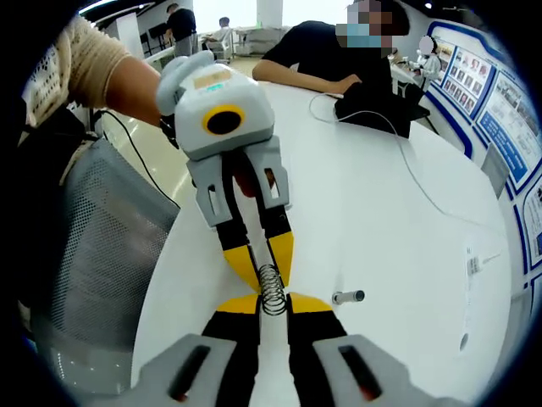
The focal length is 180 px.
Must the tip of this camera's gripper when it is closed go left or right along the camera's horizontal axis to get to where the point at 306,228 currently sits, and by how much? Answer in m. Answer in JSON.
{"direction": "right", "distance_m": 0.040}

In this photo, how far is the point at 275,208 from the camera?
0.143 meters

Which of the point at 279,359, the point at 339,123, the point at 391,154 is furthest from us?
the point at 339,123

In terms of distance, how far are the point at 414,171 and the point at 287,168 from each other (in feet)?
0.978

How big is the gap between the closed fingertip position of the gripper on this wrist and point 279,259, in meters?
0.027

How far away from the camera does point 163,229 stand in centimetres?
24.0

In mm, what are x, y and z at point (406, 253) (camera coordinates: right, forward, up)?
(207, 219, -69)

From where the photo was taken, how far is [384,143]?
34.6cm

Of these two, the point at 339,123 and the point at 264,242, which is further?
the point at 339,123

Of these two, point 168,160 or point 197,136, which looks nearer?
point 197,136

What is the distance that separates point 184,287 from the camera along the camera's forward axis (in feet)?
0.626

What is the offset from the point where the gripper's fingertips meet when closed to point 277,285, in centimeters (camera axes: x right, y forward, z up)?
(-0.2, 0.3, 0.3)

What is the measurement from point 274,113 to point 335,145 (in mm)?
164

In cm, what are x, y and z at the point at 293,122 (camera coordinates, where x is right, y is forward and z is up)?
(4.2, 35.7, 18.9)

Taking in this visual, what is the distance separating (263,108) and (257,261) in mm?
172

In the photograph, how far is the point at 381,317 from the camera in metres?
0.175

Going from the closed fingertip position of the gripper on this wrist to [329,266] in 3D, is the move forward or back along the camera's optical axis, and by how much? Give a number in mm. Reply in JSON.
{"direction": "forward", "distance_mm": 86}

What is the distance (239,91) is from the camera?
0.265 feet

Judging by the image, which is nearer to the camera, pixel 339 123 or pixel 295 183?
pixel 295 183

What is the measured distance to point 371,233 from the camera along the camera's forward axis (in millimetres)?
235

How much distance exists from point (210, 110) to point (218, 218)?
0.086m

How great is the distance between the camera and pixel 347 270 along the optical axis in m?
0.209

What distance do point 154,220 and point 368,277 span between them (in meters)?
0.317

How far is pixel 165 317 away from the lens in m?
0.168

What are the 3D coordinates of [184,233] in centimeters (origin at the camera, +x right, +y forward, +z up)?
(-12.7, 22.7, -3.4)

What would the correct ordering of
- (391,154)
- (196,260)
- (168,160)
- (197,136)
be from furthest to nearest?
(168,160) > (391,154) > (196,260) > (197,136)

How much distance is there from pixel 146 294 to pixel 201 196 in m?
0.179
